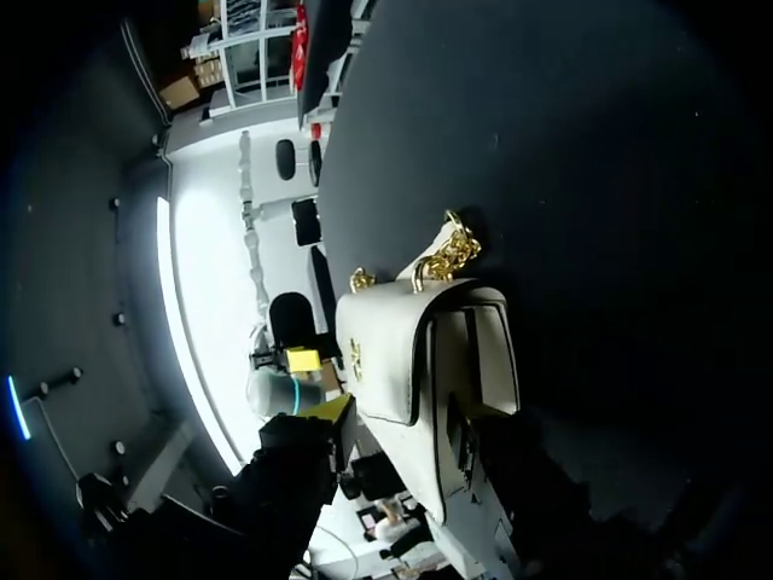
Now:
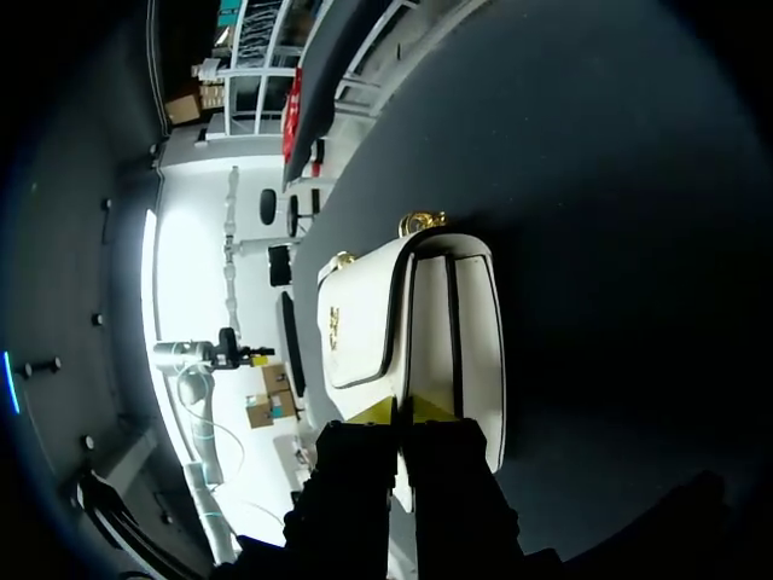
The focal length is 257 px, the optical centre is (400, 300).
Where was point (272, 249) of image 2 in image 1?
[296, 205]
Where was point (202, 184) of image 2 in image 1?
[213, 161]
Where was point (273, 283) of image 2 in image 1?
[301, 242]
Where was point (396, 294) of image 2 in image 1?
moved
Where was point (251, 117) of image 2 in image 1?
[256, 87]
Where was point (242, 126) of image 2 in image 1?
[247, 96]
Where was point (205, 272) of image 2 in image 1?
[227, 247]
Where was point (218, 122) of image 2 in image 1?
[220, 98]
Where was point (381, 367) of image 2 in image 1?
moved
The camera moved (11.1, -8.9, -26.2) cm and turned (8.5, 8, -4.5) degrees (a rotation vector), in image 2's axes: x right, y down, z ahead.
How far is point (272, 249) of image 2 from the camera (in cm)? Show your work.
In image 1: (296, 205)
Lens distortion: too large to triangulate
Depth by eye ≈ 174.8 cm
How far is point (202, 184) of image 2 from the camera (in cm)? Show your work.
In image 1: (213, 161)
Lens distortion: too large to triangulate
Depth by eye ≈ 243.0 cm
